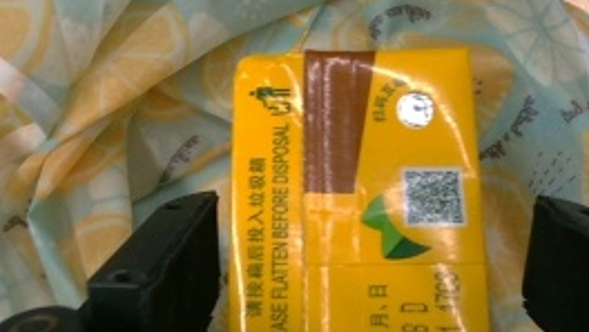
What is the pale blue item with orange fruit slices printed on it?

It is a piece of wrinkled fabric.

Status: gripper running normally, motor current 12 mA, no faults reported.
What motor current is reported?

12 mA

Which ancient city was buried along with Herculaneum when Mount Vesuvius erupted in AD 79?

Pompeii

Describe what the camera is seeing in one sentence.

A yellow carton with Chinese and English printing lies on a light blue fabric with a citrus-slice pattern, between two black gripper fingers.

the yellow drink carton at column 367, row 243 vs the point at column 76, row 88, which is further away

The point at column 76, row 88.

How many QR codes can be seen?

There is one QR code.

